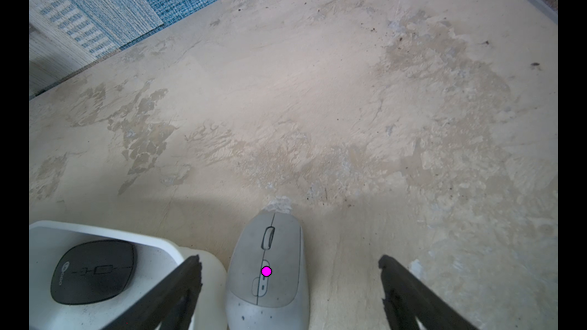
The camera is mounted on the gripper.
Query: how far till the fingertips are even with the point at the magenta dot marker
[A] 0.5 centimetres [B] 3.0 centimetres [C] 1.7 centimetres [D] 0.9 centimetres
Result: [B]
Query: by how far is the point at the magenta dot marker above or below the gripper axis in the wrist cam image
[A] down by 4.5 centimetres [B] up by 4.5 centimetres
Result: [A]
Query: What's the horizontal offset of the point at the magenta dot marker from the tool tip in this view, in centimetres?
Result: Left by 1.9 centimetres.
